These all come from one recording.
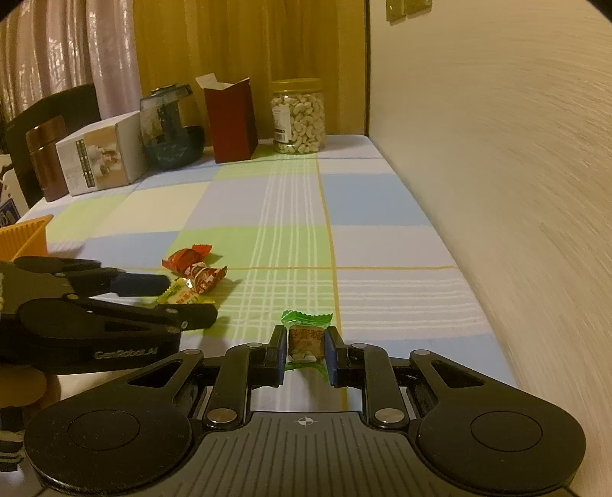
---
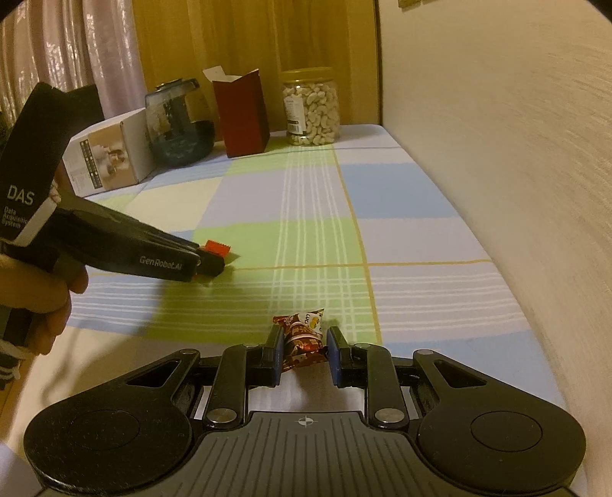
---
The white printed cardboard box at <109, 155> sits 0.43m from the camera.
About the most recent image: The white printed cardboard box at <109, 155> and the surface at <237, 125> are 0.26m apart.
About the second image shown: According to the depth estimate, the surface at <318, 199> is 0.33m from the camera.
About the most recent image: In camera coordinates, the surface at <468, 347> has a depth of 0.16m.
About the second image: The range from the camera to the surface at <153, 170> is 0.51m.
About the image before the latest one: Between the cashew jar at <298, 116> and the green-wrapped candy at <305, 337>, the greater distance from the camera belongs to the cashew jar.
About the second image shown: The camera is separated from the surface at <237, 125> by 0.44m.
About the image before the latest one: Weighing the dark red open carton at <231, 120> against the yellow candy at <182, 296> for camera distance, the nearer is the yellow candy.
